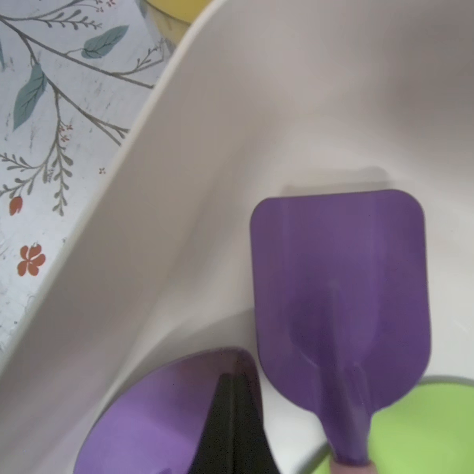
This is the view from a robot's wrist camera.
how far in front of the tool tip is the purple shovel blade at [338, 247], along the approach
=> The forward offset of the purple shovel blade at [338, 247] from the gripper's fingertips along the approach axis is 0.040 meters.
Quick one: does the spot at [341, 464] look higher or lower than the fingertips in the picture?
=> In the picture, the spot at [341, 464] appears lower than the fingertips.
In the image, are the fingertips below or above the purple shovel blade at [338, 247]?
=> In the image, the fingertips are below the purple shovel blade at [338, 247].
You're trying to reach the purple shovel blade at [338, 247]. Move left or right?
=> Measured against the claw, the purple shovel blade at [338, 247] lies right.
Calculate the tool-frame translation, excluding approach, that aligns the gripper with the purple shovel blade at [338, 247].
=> Aligning the claw with the purple shovel blade at [338, 247] in the tool frame takes 0.047 meters right and 0.031 meters up.
